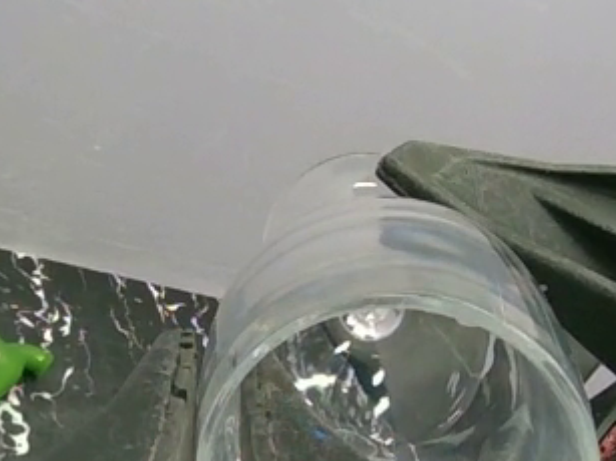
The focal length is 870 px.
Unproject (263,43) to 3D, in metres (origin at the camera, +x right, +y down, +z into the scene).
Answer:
(-0.035, -0.143, 0.668)

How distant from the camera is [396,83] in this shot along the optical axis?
734 mm

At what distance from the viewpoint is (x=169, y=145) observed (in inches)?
27.67

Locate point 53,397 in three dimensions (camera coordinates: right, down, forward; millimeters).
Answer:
(-191, 125, 632)

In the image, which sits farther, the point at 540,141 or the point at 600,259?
the point at 540,141

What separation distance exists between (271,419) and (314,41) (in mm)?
600

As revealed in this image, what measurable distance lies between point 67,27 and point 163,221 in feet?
0.69

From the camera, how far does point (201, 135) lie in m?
0.71

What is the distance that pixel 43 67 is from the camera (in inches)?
24.40

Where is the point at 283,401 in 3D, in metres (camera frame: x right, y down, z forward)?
(-0.003, 0.022, 0.112)

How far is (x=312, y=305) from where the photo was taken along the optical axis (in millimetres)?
133

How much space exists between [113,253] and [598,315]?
61.8cm

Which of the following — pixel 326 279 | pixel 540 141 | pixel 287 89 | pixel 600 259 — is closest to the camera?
pixel 326 279

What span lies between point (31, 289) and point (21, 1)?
239mm

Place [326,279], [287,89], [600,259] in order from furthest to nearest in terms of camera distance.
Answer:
[287,89], [600,259], [326,279]

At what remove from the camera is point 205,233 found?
781mm

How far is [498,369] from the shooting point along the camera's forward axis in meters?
0.15

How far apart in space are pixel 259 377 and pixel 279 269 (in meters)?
0.03

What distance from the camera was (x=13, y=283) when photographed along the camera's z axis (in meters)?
0.69

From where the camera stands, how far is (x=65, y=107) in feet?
2.13

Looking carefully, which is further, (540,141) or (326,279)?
(540,141)

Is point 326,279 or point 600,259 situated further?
point 600,259

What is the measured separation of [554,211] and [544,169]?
0.01m
